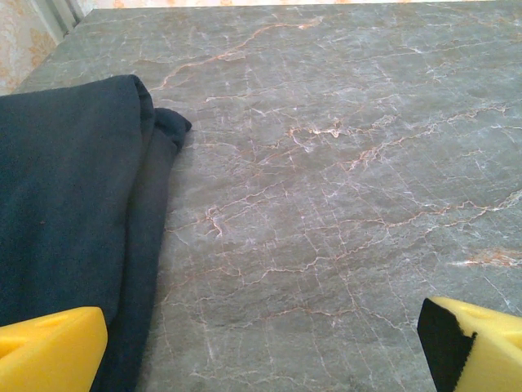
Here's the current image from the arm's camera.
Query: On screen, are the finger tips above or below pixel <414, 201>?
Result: below
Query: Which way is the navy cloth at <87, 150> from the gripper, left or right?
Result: left
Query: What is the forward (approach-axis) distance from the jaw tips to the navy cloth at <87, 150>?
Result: 3.9 inches
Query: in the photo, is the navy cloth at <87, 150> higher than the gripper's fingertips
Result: yes
